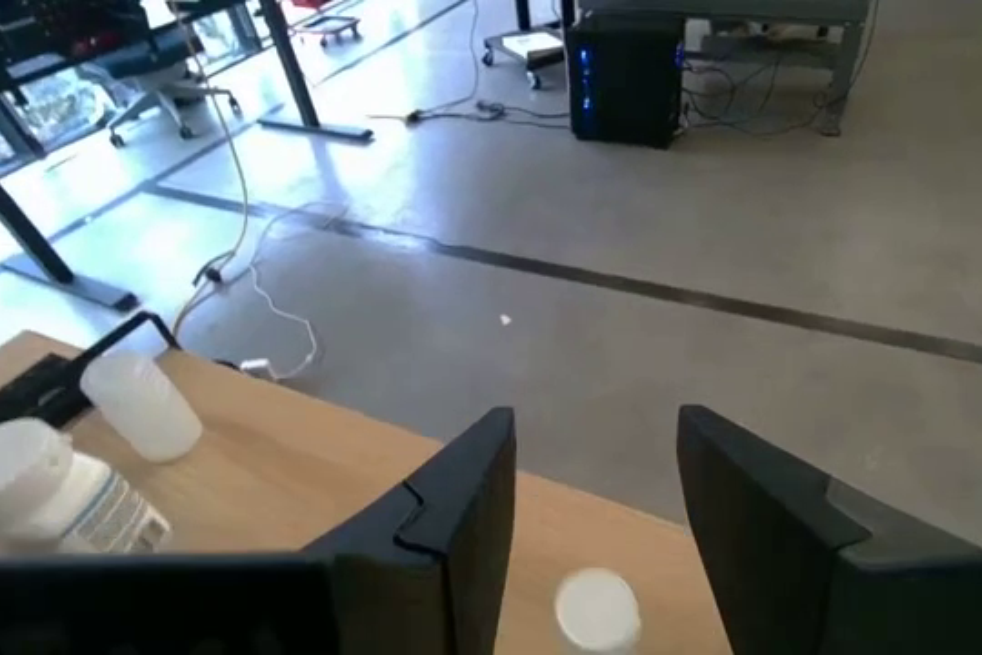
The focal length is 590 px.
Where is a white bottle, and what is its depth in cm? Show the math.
Location: (128, 388)
Opposite edges: (101, 357), (184, 453)
Span in pixels = √((184 - 101)² + (453 - 357)²) = 127 px
Physical span ≈ 6.6 cm
Distance = focal length · physical span / span in pixels = 590 · 6.6 / 127 = 30.7 cm
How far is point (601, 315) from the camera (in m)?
1.861
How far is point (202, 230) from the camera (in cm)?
241.9
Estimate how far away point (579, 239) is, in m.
2.184
